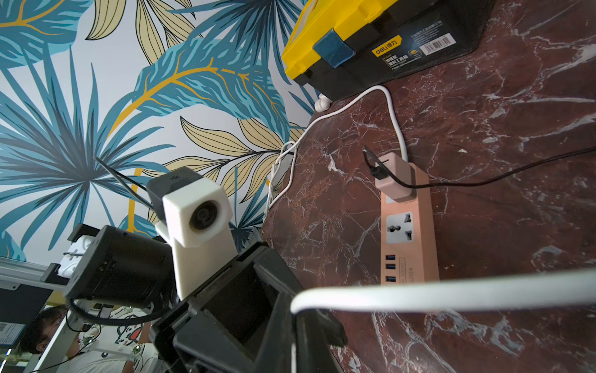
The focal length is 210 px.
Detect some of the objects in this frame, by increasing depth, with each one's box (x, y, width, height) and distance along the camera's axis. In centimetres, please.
1. pink power strip: [380, 163, 59, 122], 22.8 cm
2. yellow black toolbox: [282, 0, 212, 100], 36.1 cm

